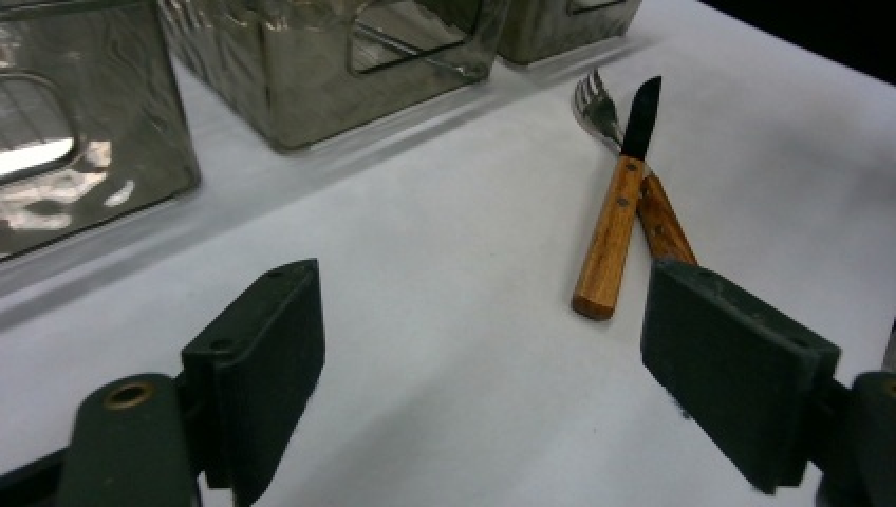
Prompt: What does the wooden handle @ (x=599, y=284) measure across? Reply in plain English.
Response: A gripper closing on the wooden handle @ (x=599, y=284) needs an opening of about 1.4 cm.

